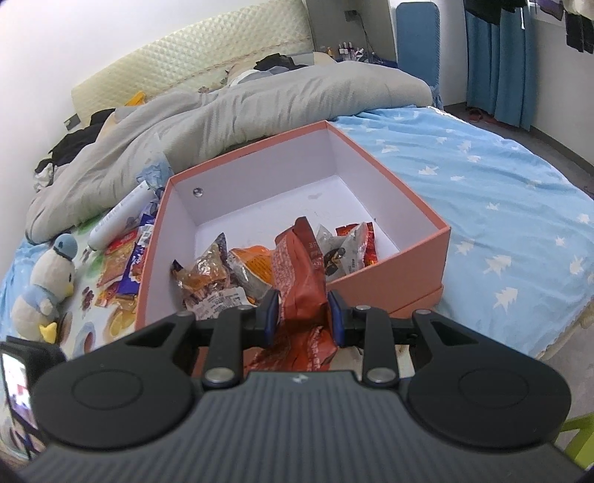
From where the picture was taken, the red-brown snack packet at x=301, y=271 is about 14 cm away.
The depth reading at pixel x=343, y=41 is 169 cm.
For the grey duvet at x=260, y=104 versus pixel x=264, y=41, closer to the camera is the grey duvet at x=260, y=104.
